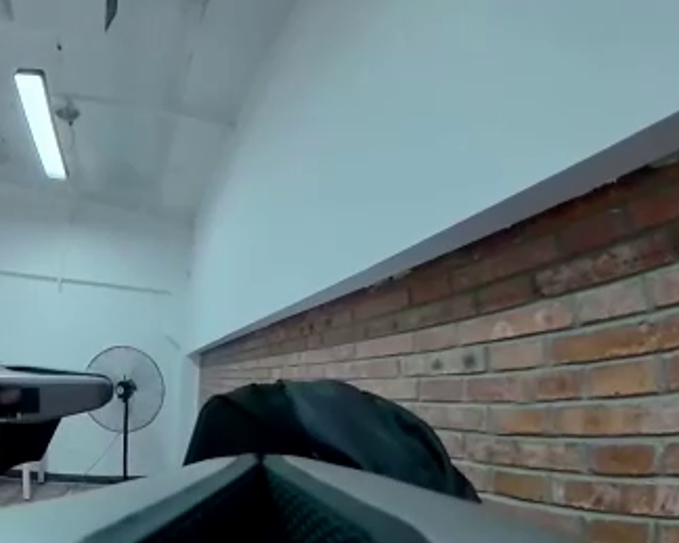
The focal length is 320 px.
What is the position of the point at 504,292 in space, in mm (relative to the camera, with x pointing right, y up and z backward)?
(320, -37, -605)

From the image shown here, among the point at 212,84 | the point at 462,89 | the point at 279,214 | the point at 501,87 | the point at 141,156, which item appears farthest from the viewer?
the point at 141,156

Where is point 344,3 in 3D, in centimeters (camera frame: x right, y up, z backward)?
(6.5, 100.4, -101.8)

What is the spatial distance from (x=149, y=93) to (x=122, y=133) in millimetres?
538

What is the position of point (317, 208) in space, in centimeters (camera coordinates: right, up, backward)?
(-6.6, 19.9, -99.5)

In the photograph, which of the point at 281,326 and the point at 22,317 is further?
the point at 22,317

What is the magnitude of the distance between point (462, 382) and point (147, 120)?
271.3 cm

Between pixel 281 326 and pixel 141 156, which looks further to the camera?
pixel 141 156

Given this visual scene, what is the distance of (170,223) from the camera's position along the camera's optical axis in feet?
10.855

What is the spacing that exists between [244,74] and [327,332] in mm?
1872

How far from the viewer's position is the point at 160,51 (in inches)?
64.17

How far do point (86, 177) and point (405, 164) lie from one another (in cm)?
336.8

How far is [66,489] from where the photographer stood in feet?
5.748

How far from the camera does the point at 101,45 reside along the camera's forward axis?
146.6 centimetres

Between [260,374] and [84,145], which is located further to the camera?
[84,145]

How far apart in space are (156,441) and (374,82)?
3.354 meters

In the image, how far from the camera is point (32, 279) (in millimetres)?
2266

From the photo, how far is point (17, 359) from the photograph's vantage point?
1.981 m

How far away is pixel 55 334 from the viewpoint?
227.4 cm

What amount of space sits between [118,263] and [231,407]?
10.927 ft

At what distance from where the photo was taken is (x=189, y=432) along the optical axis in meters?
2.724

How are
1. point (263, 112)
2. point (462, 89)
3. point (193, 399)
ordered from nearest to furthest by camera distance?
point (462, 89) → point (263, 112) → point (193, 399)

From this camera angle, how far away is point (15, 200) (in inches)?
91.56
